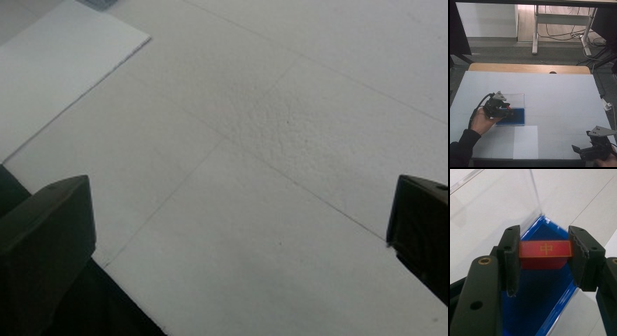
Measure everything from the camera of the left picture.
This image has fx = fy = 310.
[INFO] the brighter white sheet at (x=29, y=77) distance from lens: 24 cm.
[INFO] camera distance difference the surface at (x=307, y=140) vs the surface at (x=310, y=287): 4 cm.
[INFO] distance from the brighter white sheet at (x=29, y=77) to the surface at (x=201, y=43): 14 cm.
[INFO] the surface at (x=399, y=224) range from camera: 9 cm.
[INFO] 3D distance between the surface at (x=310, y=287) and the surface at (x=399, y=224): 8 cm.
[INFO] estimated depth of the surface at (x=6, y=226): 6 cm.
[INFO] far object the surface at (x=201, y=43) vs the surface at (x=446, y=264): The surface at (x=201, y=43).
